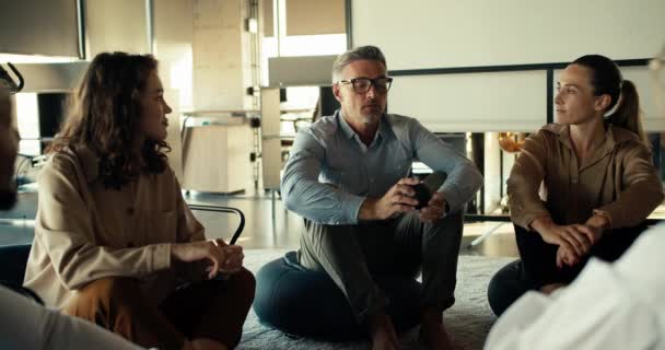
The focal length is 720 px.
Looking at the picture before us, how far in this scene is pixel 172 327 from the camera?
190 centimetres

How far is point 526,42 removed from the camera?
3.98 metres

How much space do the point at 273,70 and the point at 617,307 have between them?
5754mm

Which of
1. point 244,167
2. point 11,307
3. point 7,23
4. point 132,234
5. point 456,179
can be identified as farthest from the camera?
point 244,167

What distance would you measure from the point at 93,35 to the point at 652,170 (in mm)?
5477

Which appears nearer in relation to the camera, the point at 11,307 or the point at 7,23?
the point at 11,307

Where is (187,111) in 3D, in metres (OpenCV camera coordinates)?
(-1.61, -0.71, 8.01)

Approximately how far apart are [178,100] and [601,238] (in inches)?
205

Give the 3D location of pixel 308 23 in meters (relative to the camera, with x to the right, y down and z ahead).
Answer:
(-0.29, -1.88, 8.96)

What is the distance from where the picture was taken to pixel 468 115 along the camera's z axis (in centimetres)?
412

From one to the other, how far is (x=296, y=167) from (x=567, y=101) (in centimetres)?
100

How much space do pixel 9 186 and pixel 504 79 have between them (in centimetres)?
335

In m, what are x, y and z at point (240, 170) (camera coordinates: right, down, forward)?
(-1.01, -0.05, 7.91)

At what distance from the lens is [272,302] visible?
258 cm

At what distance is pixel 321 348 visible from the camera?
2.49 m

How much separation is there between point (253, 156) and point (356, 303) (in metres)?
6.08

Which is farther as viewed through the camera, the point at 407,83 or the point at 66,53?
the point at 66,53

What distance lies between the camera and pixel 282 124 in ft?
27.8

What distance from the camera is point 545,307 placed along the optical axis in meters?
0.65

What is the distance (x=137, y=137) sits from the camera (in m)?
2.06

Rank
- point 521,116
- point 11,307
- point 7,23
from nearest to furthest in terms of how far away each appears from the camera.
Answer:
point 11,307 < point 521,116 < point 7,23

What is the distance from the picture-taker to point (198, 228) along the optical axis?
2256 millimetres
